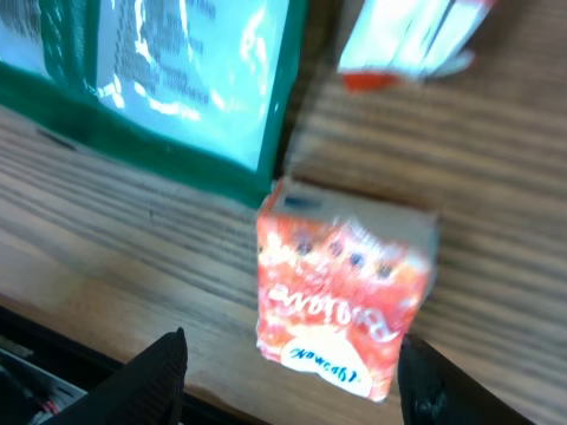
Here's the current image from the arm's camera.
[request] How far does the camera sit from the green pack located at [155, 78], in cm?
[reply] about 11.8cm
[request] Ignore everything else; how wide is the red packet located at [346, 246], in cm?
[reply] about 5.0cm
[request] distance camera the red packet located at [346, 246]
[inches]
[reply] about 4.3in
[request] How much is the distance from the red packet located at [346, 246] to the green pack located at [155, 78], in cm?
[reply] about 7.8cm
